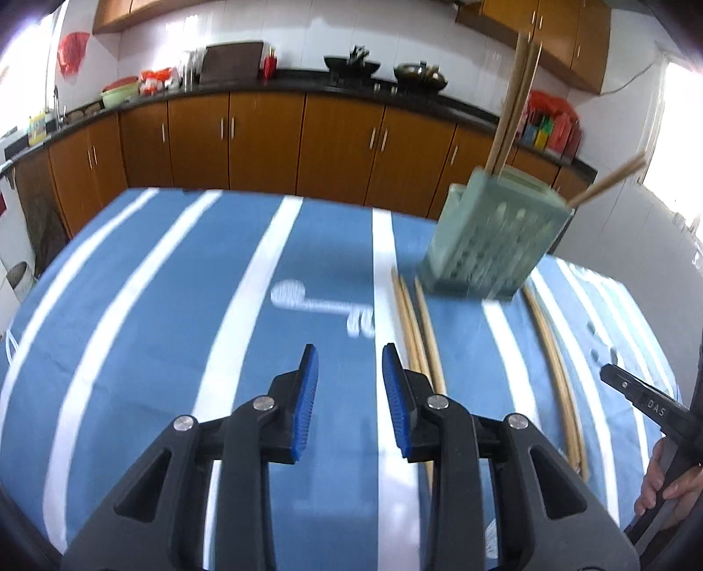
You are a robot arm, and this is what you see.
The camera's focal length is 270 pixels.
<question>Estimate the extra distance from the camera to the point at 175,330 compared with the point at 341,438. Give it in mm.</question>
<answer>31 mm</answer>
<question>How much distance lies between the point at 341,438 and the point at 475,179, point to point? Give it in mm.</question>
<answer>225 mm</answer>
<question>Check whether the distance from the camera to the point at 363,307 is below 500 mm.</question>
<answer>yes</answer>
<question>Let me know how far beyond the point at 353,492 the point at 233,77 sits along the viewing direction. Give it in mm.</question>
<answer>1090 mm</answer>
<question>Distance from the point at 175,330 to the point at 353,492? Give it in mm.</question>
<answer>189 mm</answer>
